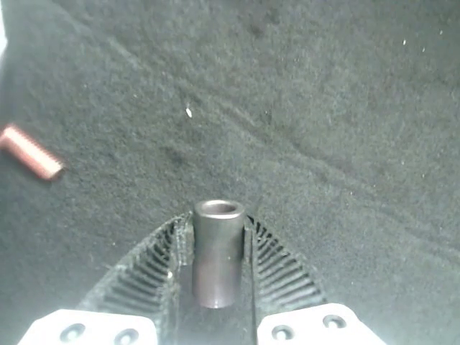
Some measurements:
If someone named the wrong side of the short dark grey metal sleeve at x=218, y=218 for the copper bolt at x=16, y=141 from the camera's view, which side would a correction say: right or left? Left
If a horizontal line swept down the image from its top edge, which would it touch first, the short dark grey metal sleeve at x=218, y=218 or the copper bolt at x=16, y=141? The copper bolt
If someone at the camera is told to take the leftmost of the two, which do they pick, the short dark grey metal sleeve at x=218, y=218 or the copper bolt at x=16, y=141? The copper bolt
